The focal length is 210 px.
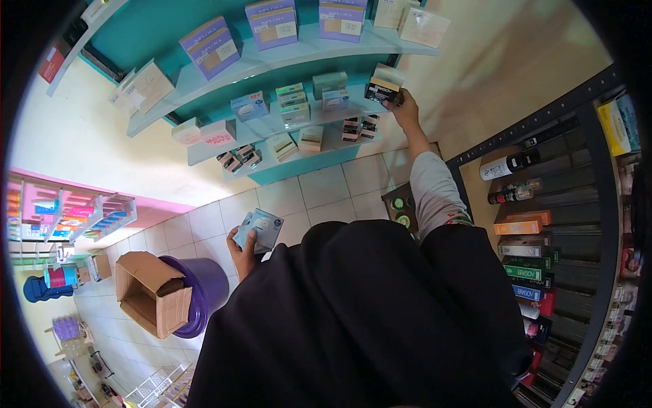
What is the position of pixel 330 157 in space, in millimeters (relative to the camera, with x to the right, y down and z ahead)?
(21, -353, 1359)

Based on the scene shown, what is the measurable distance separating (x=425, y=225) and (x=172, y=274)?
1075mm

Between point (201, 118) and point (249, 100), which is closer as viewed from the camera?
point (249, 100)

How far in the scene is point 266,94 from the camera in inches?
18.76

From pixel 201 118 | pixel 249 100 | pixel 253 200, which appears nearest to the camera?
pixel 249 100

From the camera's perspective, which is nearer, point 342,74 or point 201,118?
point 342,74

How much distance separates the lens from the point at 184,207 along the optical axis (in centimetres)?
129.5

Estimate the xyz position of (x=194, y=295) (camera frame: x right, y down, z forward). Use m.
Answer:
(-0.687, 0.434, 0.858)

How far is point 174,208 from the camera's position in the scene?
127.9cm

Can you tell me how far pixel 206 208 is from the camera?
4.398 feet

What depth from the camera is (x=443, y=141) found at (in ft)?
4.160

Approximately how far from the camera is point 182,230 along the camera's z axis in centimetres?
130.1

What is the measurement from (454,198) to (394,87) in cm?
30.6

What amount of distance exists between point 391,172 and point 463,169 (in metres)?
0.889

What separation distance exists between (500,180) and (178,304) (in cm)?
142.4

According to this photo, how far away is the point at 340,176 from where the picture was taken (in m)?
1.370

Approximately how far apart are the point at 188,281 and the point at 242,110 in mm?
894

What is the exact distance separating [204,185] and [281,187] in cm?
51.8

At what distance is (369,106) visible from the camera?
50.6 cm

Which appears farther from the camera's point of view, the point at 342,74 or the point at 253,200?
the point at 253,200

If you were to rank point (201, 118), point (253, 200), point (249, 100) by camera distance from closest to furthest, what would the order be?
point (249, 100), point (201, 118), point (253, 200)

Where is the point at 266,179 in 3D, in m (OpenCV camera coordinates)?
(-0.397, -0.204, 1.303)

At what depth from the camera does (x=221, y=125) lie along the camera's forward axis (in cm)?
40.7
